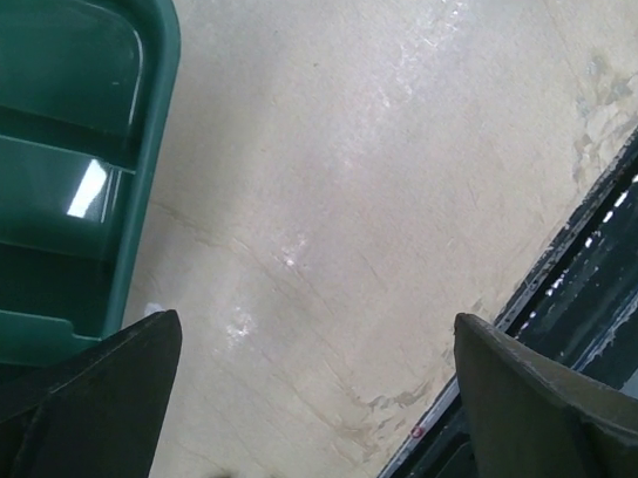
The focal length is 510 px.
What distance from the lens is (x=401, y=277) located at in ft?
0.960

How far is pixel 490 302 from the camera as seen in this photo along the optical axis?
31.5cm

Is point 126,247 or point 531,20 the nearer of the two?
point 126,247

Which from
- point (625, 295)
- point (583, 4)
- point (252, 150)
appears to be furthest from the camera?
point (625, 295)

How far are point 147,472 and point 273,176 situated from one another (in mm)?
159

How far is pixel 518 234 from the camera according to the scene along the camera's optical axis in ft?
1.004

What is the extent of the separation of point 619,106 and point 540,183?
0.224ft

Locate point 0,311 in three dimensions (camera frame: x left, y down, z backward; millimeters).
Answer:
(108, 25, -176)

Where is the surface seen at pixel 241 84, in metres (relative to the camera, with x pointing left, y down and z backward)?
(0.036, -0.072, -0.238)

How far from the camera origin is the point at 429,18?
0.252m

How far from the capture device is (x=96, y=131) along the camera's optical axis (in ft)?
0.740

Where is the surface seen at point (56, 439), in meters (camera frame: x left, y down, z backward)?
(0.043, 0.033, -0.085)

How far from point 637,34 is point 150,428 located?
324 millimetres

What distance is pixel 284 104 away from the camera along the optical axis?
0.246 metres

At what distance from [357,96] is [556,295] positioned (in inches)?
7.40

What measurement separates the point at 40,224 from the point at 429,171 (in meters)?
0.194

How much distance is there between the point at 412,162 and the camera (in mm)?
273

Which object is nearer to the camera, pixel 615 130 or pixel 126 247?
pixel 126 247

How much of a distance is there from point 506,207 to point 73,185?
23.2cm

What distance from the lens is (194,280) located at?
0.856ft

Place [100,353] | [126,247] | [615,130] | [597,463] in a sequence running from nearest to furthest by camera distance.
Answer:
[597,463] < [100,353] < [126,247] < [615,130]

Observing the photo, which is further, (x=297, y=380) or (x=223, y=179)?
(x=297, y=380)

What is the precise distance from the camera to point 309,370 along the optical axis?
29.5 cm
